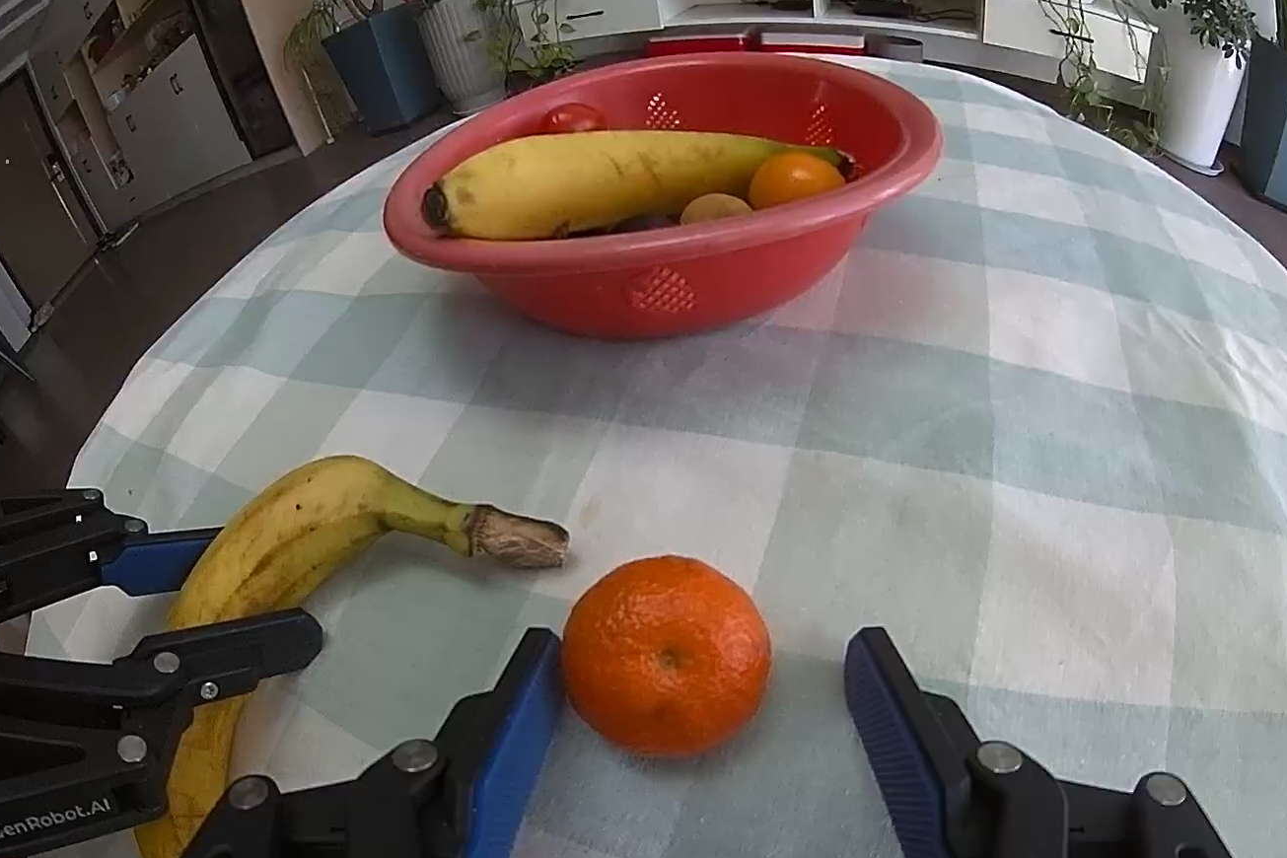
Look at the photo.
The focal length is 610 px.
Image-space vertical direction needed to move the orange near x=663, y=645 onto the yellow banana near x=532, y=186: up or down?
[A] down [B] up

B

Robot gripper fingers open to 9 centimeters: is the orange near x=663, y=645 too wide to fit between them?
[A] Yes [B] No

B

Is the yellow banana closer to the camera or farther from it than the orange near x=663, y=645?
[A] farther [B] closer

A

